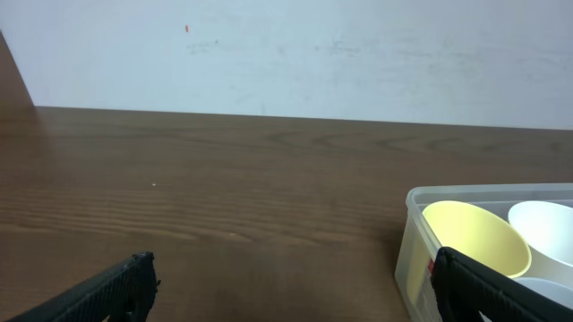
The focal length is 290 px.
Which side of the fingers is the container at x=494, y=197 on, and how far over?
[a] left 181 mm
[b] right 181 mm
[b] right 181 mm
The yellow cup at x=470, y=231: left or right of the hand?
[a] right
[b] left
[a] right
Project the fingertip-to-container at x=494, y=197 vector onto the approach axis: how long is it?
[a] 46 mm
[b] 98 mm
[c] 143 mm
[d] 67 mm
[c] 143 mm
Estimate how far from the lens the yellow cup at x=470, y=231 is.
[a] 101 mm
[b] 157 mm
[c] 64 mm
[d] 245 mm
[d] 245 mm
